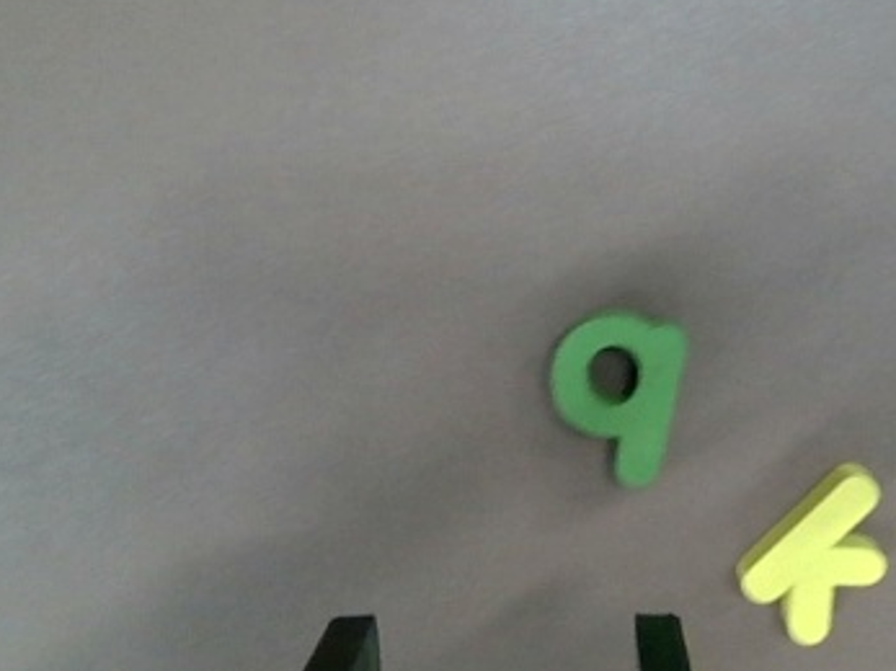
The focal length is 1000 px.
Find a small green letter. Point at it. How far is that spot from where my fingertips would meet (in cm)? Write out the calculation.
Where the fingertips would meet: pixel (505, 664), depth ~ 16.4 cm
Small green letter: pixel (631, 419), depth ~ 19.4 cm
Forward = object depth - fingertip depth = 19.4 - 16.4 = 3.0 cm
Right of the fingertips ~ 2.2 cm
Down from the fingertips ~ -3.7 cm
Distance = sqrt(forward**2 + right**2 + down**2) = sqrt(3.0**2 + 2.2**2 + (-3.7)**2) = 5.2 cm
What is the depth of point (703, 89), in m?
0.189
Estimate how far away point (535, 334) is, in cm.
19.8
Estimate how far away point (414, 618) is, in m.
0.209
